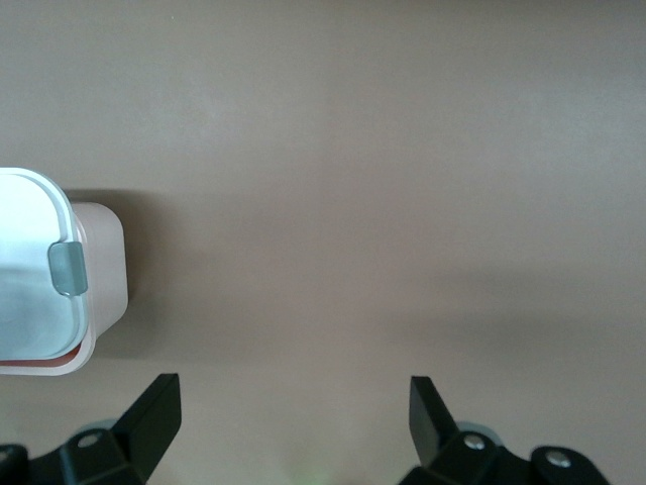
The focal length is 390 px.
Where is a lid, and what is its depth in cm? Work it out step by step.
Location: (43, 280)
Edge pixels: (43, 176), (43, 358)
Size in pixels = 358 - 176 = 182 px
Real size ≈ 22.1 cm
Depth = focal length × real size / size in pixels = 390 × 22.1 / 182 = 47.4 cm
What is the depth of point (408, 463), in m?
0.663
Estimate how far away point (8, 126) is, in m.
0.594
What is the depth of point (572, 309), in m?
0.601
